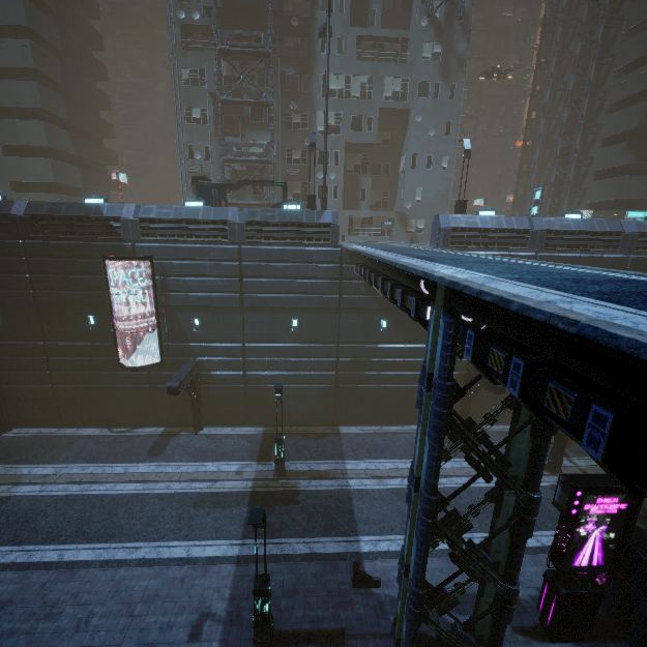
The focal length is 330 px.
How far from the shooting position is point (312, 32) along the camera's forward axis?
93.8ft

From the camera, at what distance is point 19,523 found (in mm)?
14688

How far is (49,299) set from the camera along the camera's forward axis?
19366mm

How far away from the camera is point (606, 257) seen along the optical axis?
2063 cm

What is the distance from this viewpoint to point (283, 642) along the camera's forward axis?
421 inches

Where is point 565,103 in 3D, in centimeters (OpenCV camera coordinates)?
(2540, -2313, 3482)

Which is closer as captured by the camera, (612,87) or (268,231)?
(268,231)

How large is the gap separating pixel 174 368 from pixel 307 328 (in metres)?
8.79

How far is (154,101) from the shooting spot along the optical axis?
5552 centimetres

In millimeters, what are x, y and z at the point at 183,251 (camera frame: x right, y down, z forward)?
(-8078, -4171, 19086)

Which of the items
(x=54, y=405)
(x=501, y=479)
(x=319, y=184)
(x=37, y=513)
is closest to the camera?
(x=501, y=479)

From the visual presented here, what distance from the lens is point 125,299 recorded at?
19611mm

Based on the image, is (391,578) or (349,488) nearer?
(391,578)

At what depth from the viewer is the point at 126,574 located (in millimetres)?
12672

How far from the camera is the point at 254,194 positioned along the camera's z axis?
1200 inches

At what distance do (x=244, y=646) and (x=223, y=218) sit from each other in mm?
18769

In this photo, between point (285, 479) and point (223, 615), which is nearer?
point (223, 615)

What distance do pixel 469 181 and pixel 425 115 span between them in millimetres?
28893

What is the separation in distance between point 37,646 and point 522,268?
18.0 m

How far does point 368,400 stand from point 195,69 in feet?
103

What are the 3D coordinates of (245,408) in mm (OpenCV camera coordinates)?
(-5233, 5712, 22244)

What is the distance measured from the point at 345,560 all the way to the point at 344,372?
1049 cm

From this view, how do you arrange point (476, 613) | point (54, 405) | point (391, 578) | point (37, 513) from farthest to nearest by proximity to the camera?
point (54, 405) → point (37, 513) → point (391, 578) → point (476, 613)
